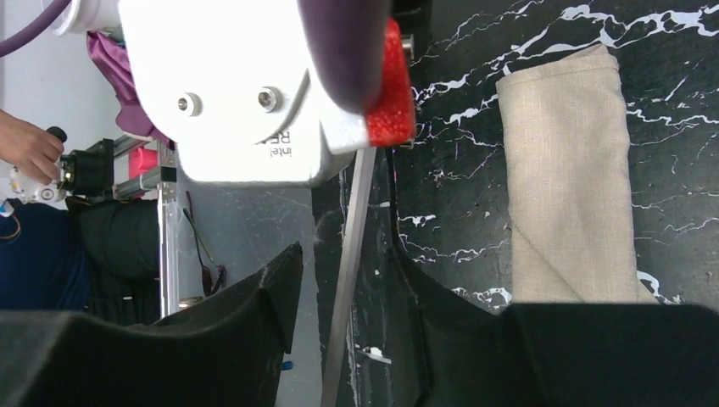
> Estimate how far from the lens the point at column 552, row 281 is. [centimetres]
27.4 cm
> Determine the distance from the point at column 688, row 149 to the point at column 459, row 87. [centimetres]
18.4 cm
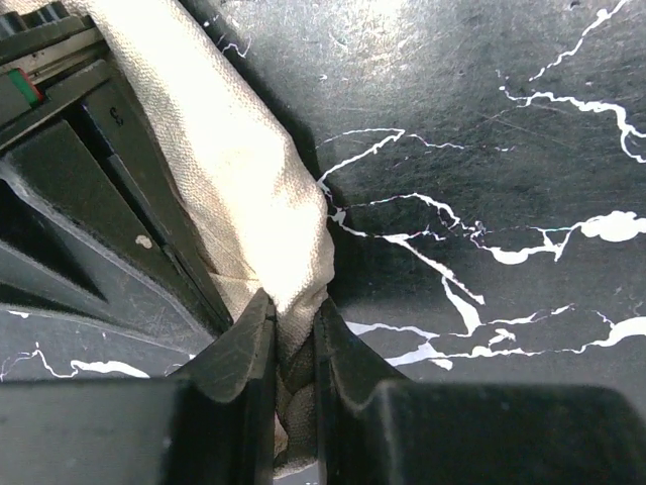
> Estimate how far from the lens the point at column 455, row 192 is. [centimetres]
12.5 cm
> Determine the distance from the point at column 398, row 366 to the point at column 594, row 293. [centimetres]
6.5 cm
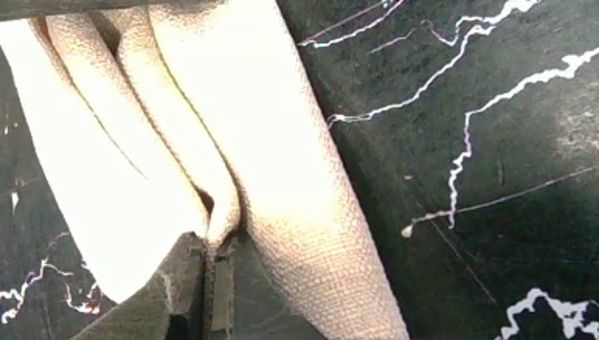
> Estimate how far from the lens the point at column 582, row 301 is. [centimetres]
11.1 cm
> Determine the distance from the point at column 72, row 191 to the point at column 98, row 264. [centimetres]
2.1 cm
